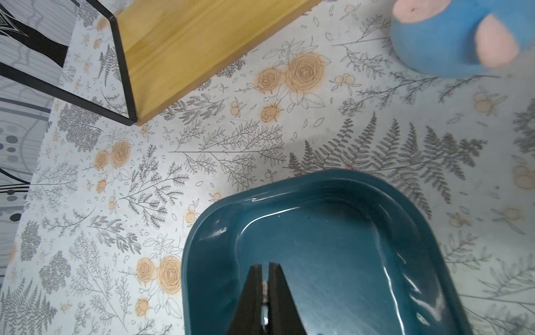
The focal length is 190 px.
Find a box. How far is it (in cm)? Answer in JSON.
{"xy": [202, 232], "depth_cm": 15.1}
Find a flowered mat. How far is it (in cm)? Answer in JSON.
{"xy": [202, 145], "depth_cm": 23.7}
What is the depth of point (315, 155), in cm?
19.0
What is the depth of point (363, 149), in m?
0.177
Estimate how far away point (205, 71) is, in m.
0.247
